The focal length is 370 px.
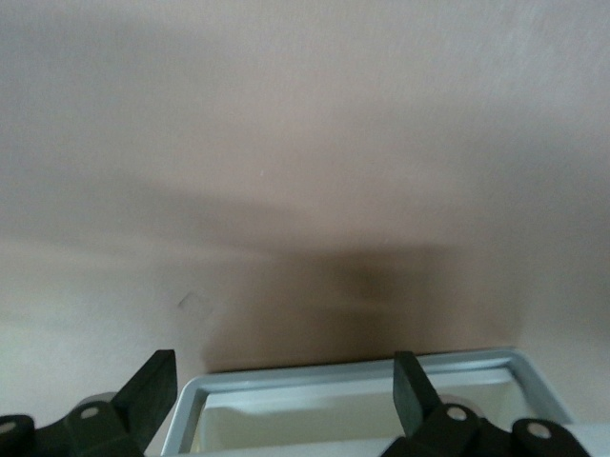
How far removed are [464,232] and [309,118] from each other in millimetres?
132

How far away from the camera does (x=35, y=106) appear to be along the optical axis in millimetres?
215

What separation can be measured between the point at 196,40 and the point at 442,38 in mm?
133

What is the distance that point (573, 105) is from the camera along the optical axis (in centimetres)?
21.4

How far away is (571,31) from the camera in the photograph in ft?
0.643

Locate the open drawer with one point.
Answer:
[362, 406]

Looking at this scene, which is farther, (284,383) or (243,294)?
(284,383)

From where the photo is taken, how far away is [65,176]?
235 mm

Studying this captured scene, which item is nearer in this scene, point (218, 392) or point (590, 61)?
point (590, 61)

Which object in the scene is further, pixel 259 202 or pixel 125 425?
pixel 259 202

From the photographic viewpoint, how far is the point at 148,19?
193 mm

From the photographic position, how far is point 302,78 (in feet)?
0.681

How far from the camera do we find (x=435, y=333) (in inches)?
11.80

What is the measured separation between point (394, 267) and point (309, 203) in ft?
0.262

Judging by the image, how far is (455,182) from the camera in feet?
0.777

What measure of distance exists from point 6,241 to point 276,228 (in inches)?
7.54

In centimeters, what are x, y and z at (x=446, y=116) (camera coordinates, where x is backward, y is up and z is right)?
(-21.7, 6.9, 8.2)

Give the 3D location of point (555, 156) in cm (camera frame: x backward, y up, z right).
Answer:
(-22.9, 4.8, 15.4)
